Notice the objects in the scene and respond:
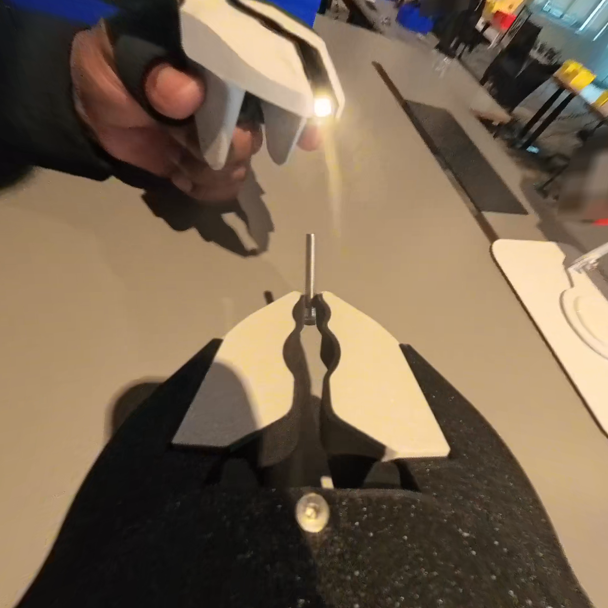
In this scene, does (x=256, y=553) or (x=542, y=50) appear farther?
(x=542, y=50)

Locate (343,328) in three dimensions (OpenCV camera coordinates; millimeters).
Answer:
(14, 9, 98)

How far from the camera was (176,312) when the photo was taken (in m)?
0.18

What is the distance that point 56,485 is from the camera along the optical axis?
0.12 metres

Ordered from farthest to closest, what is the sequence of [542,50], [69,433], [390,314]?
[542,50], [390,314], [69,433]

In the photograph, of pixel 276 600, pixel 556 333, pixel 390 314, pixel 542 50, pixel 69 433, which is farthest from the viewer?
pixel 542 50

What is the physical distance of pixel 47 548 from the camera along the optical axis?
11.4cm

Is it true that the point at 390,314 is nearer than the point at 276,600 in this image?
No

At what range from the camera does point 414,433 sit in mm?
64

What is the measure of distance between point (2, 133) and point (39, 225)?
6.8 centimetres

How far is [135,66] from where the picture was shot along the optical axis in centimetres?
12.6

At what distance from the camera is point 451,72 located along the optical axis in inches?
91.86

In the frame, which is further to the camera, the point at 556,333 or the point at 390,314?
the point at 556,333

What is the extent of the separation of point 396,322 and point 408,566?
0.19 meters

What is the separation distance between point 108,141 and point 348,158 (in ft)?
0.77

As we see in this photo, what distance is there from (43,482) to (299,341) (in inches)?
5.49

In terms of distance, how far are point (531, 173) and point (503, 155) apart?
4.16 metres

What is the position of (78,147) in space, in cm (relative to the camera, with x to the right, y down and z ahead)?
(-15.4, -10.7, 20.4)

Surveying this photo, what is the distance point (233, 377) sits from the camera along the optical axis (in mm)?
79

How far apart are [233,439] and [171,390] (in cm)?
2.4

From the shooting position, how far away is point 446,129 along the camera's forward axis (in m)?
0.46

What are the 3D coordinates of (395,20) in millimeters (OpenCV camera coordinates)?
(825, -2519, 2611)

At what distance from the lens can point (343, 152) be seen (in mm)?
334
